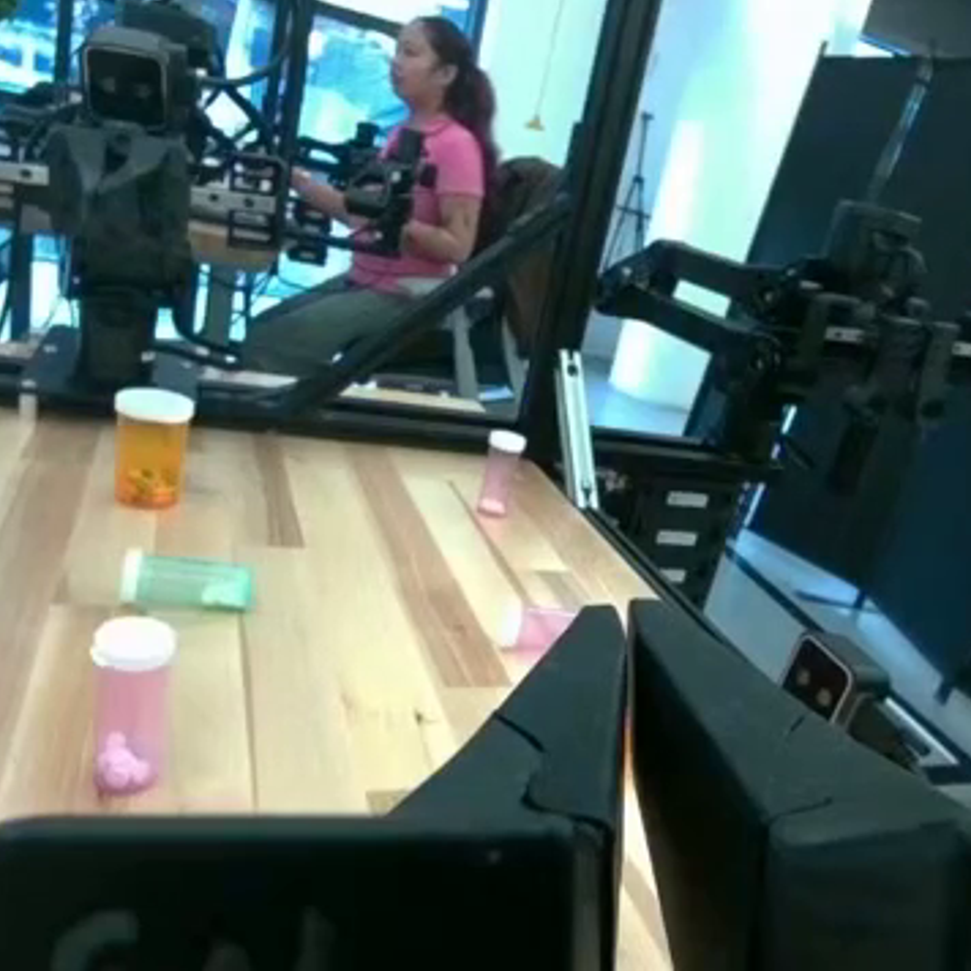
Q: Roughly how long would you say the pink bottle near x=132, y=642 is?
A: approximately 6.7 centimetres
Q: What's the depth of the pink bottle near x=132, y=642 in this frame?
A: approximately 31.4 centimetres
